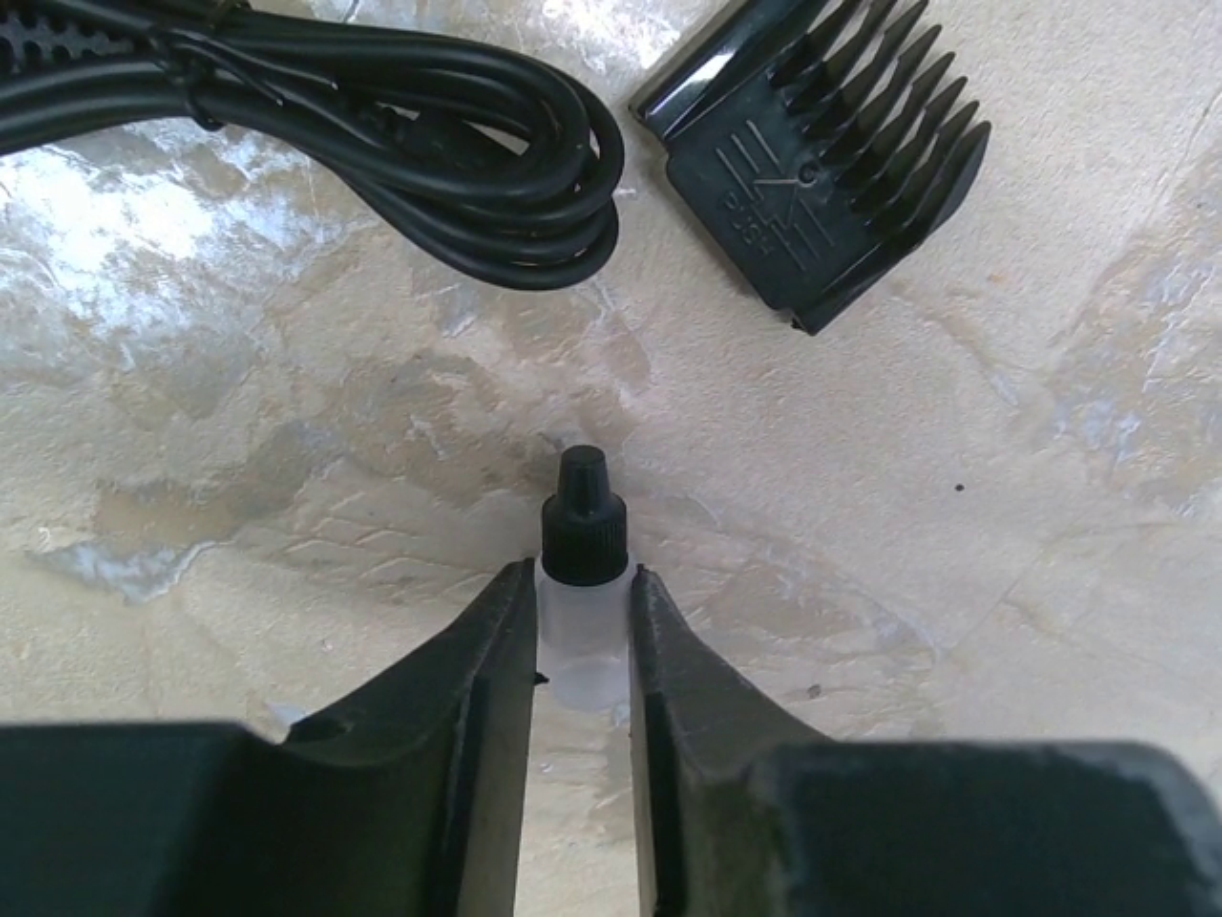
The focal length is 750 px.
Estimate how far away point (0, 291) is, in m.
0.109
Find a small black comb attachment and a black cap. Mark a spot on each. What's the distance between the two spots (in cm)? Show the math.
Small black comb attachment: pixel (821, 138), depth ≈ 11.4 cm
Black cap: pixel (583, 516), depth ≈ 13.2 cm
Offset across the image ≈ 7.0 cm
Depth offset = 13.2 - 11.4 = 1.8 cm
Distance = sqrt(offset across the image^2 + depth offset^2) = sqrt(7.0^2 + 1.8^2) = 7.2 cm
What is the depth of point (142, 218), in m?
0.109
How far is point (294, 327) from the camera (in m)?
0.121
